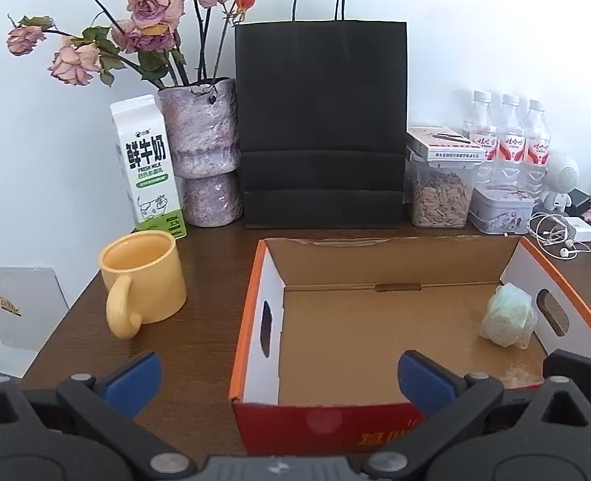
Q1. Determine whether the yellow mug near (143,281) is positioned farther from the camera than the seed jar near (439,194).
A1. no

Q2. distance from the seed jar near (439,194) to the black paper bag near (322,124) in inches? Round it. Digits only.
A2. 8

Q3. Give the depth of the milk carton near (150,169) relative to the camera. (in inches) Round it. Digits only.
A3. 21

